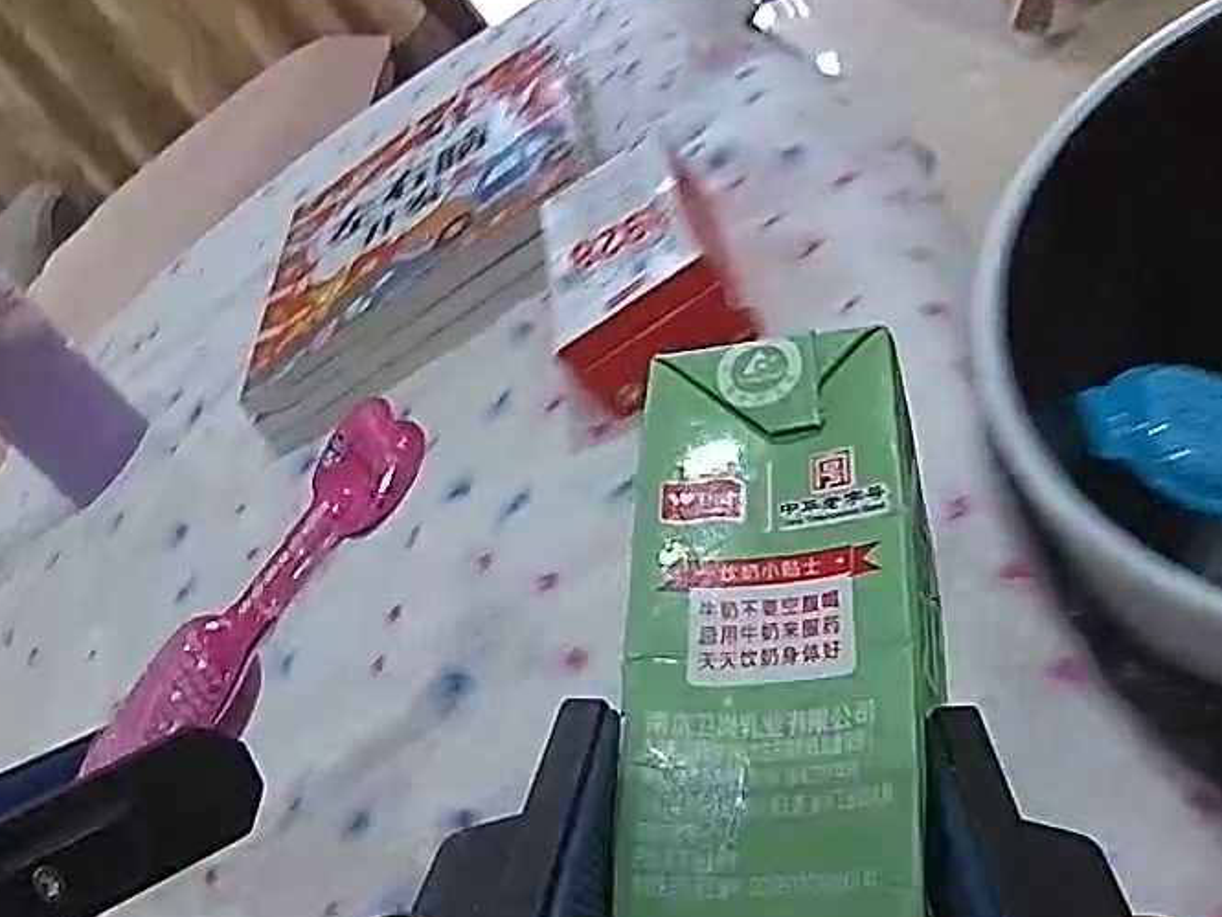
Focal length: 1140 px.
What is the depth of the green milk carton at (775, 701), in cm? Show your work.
Physical size ≈ 3.3 cm
Opposite edges: (623, 705), (941, 697)
Size in the image = √((941 − 623)² + (705 − 697)²) = 318 px
Distance from the camera = focal length × physical size / size in the image = 1140 × 3.3 / 318 = 11.8 cm
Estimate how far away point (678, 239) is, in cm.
29.8
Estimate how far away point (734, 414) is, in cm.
13.7
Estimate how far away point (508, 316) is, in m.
0.380
